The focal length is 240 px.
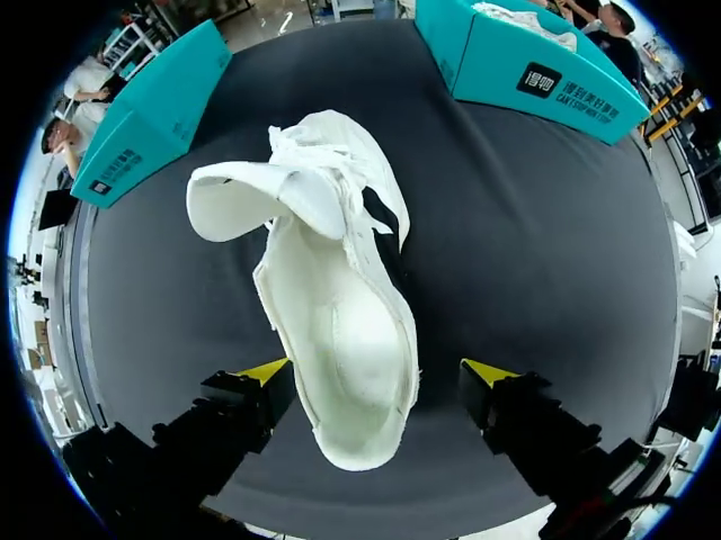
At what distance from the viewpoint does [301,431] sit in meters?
0.207

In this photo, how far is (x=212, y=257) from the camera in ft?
0.741

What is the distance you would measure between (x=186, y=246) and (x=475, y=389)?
33.2 cm

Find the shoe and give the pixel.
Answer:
(339, 326)

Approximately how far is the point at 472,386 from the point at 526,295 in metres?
0.167

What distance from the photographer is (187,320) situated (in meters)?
0.221

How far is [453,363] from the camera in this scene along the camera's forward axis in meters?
0.209

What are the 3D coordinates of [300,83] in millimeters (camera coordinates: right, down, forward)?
(-114, -281, 245)

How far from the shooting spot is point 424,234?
0.220 meters

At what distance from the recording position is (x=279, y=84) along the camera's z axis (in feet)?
0.811

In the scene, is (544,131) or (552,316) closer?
(552,316)

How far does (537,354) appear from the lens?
206 millimetres

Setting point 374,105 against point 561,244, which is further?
point 374,105

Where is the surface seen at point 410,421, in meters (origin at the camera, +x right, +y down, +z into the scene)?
(0.033, 0.146, 0.205)

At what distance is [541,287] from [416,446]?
216mm

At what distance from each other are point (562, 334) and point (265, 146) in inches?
16.50

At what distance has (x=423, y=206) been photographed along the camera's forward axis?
222mm
